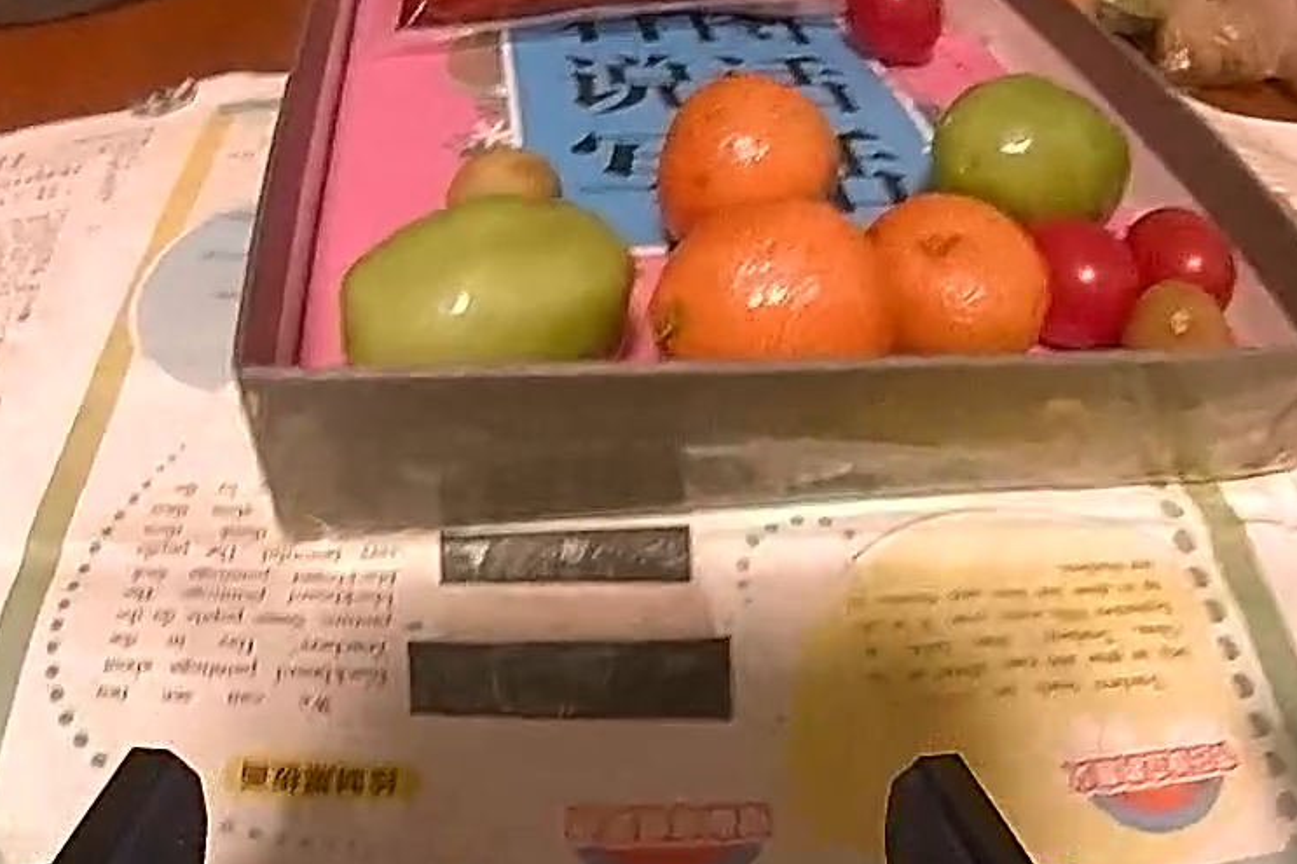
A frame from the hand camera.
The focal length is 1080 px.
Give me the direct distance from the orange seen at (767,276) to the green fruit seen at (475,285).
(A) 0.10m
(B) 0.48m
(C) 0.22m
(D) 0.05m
(D)
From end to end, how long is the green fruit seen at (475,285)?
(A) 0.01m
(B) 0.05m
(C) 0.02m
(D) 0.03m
(B)
